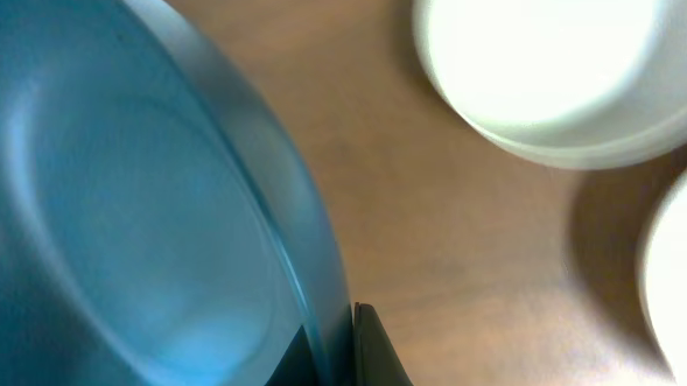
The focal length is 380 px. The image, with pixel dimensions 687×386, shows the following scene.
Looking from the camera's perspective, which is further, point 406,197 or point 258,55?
point 258,55

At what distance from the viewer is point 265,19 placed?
367mm

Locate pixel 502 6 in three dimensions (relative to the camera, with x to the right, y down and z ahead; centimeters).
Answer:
(13.3, -15.7, 31.8)

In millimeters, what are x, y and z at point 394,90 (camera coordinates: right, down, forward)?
(45, -91, 334)

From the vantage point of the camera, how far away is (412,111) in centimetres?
33.0

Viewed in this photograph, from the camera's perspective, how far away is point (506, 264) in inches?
12.00

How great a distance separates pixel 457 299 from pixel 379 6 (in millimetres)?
265

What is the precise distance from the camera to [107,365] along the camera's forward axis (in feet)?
0.58

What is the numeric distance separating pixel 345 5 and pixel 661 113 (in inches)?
10.35

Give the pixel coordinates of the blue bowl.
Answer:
[113,213]

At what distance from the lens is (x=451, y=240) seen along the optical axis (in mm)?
315

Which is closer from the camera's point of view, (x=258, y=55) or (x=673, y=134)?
(x=673, y=134)

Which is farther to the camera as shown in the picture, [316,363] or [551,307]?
[551,307]

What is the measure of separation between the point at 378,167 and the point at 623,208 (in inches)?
7.43

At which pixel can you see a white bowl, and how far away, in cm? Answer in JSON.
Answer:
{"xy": [556, 61], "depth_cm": 30.7}

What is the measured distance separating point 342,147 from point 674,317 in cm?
27.9

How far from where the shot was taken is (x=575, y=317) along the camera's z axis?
0.957 ft

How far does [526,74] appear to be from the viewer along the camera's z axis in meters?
0.31

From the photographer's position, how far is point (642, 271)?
11.18 inches
